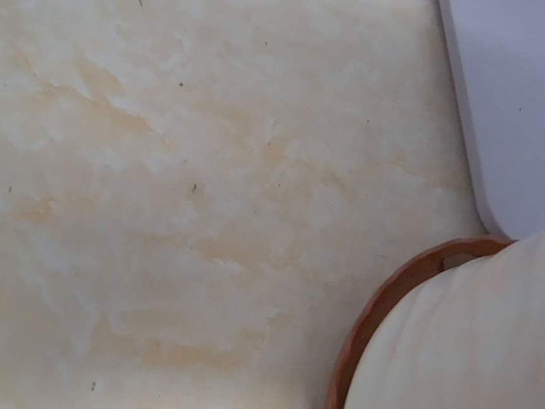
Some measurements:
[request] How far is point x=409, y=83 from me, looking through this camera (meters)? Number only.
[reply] 0.289
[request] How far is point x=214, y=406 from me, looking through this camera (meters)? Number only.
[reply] 0.176
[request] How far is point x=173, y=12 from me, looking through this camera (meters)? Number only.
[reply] 0.238
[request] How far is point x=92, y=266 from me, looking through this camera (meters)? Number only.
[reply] 0.175
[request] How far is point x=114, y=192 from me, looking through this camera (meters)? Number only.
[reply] 0.191
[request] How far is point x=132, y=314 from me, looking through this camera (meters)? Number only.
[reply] 0.175
